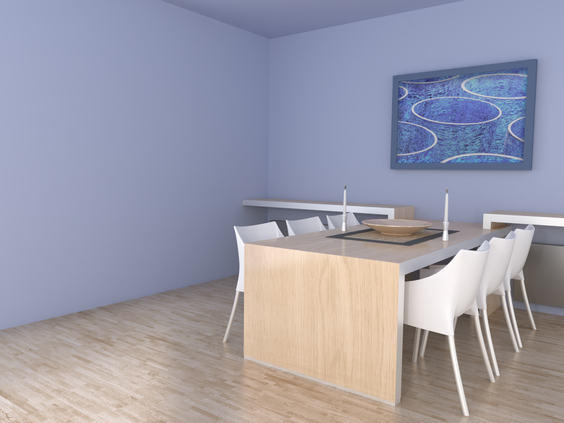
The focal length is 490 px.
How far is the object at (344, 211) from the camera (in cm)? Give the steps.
Endpoints: (345, 185), (343, 231)
Actual size ≈ 34.5 cm
Size in the image = sqrt((345 - 343)^2 + (231 - 185)^2) = 46 px
Distance from the camera = focal length * actual size / size in the image = 490 * 34.5 / 46 = 367.5 cm
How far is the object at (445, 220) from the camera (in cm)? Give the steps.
Endpoints: (446, 188), (445, 240)
Actual size ≈ 34.0 cm
Size in the image = sqrt((446 - 445)^2 + (240 - 188)^2) = 52 px
Distance from the camera = focal length * actual size / size in the image = 490 * 34.0 / 52 = 320.4 cm
